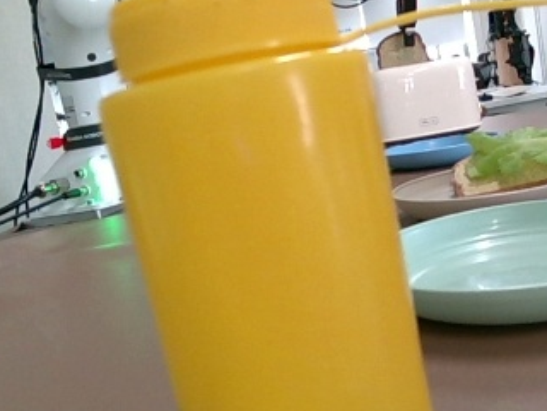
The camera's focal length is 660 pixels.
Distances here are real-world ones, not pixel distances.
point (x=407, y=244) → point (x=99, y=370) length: 21.2 cm
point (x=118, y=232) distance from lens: 90.6 cm
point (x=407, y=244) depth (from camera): 45.3 cm
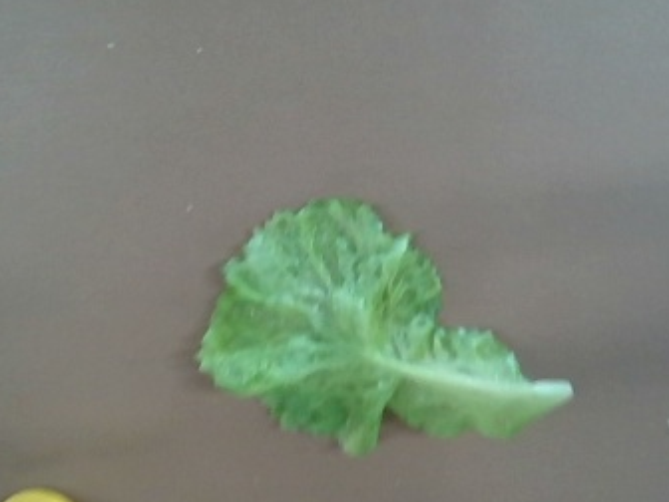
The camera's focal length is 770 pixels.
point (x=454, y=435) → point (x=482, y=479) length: 3.1 cm
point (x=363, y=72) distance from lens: 37.0 cm
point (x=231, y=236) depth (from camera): 37.6 cm
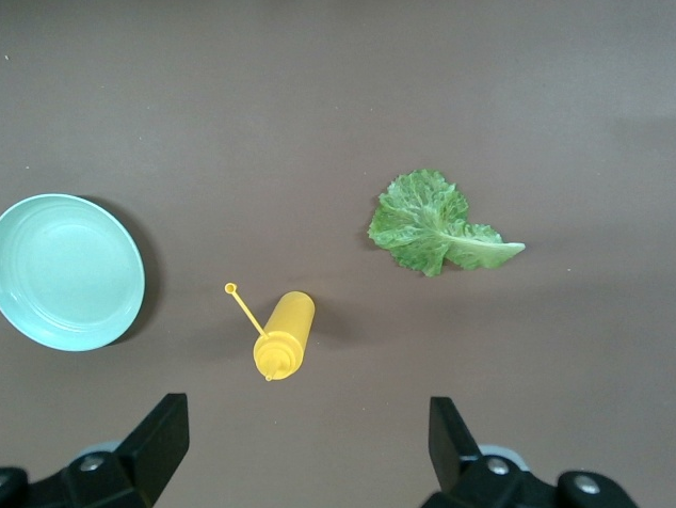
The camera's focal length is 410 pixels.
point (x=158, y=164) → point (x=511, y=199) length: 42.8 cm
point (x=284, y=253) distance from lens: 51.5 cm
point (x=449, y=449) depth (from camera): 12.0 cm
